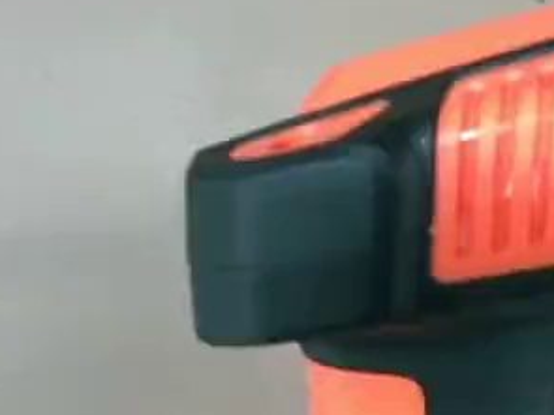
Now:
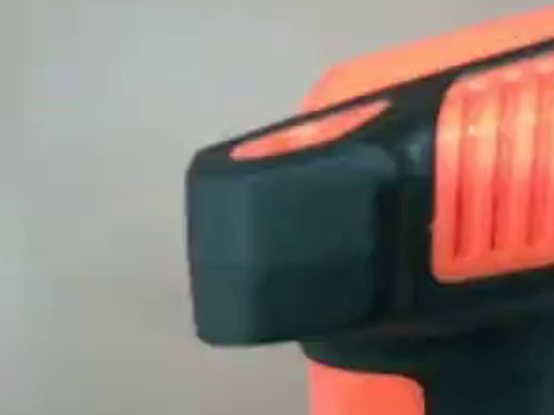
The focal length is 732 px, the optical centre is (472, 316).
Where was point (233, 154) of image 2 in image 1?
on the gripper
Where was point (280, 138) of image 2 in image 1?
on the gripper
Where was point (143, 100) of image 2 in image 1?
hidden
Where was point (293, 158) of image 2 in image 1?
on the gripper
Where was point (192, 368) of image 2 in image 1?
out of view
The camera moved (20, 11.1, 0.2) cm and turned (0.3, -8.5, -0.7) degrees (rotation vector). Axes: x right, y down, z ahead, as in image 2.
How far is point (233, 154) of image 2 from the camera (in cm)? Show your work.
Same point in image 1: it moves with the camera, so can't triangulate
Estimated depth: about 9.3 cm
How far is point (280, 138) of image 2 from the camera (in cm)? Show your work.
Same point in image 1: it moves with the camera, so can't triangulate
Estimated depth: about 9.3 cm
